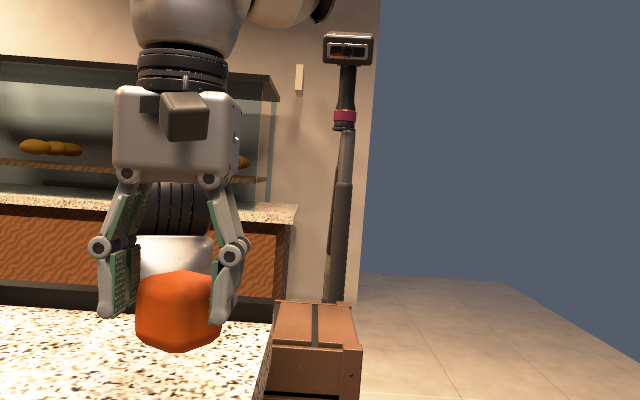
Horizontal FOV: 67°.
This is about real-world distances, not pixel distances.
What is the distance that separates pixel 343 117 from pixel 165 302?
0.733m

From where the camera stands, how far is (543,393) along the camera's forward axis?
2.643 m

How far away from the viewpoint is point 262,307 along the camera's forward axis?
23.96 inches

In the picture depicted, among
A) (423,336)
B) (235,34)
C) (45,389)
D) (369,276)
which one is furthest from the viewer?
(369,276)

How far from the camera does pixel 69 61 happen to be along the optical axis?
2.940 m

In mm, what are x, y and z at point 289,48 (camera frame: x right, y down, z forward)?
(-254, -1264, 4058)

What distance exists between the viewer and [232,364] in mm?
478

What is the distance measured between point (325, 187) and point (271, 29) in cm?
139.0

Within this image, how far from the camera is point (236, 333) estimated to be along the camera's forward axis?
567 millimetres

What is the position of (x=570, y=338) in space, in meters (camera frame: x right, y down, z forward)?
(1.881, 1.040, 3.652)

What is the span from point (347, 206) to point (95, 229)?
2.407 m

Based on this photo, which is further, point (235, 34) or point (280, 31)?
point (280, 31)

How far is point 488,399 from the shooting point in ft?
8.267

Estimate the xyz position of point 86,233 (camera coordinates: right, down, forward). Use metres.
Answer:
(-1.428, 0.205, 2.975)

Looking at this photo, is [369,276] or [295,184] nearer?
[295,184]

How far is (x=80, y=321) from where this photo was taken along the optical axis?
0.568 metres

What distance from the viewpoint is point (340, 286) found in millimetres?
1056

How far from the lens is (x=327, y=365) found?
2.353 ft

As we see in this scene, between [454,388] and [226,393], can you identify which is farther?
[454,388]

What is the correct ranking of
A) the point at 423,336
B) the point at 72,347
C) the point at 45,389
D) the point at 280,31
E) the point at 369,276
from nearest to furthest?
the point at 45,389, the point at 72,347, the point at 423,336, the point at 280,31, the point at 369,276

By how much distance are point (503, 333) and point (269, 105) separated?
258.1 centimetres

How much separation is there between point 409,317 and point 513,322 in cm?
86.8

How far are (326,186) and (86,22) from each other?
2.410 metres
